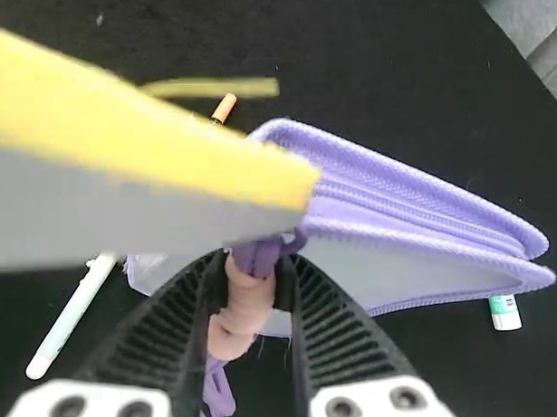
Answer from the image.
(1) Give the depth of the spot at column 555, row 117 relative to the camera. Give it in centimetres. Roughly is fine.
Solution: roughly 37cm
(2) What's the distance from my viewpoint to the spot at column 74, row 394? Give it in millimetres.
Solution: roughly 77mm
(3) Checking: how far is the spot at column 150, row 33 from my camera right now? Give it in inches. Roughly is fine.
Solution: roughly 12in
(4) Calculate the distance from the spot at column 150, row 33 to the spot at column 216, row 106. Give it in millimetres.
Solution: roughly 72mm
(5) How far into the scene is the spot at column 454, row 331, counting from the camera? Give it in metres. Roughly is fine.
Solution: roughly 0.32m
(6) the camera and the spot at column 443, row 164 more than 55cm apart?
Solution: no
